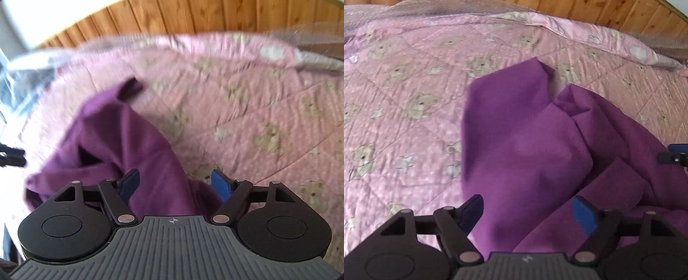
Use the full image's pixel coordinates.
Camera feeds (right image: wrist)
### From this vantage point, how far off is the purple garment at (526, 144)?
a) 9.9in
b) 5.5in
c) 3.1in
a) 9.9in

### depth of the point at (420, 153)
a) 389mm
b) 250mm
b) 250mm

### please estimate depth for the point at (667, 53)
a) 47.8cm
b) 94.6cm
a) 47.8cm

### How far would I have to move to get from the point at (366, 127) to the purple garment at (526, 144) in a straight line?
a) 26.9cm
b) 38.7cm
a) 26.9cm

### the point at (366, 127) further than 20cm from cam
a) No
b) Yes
b) Yes

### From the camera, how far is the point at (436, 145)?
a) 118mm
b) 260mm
b) 260mm

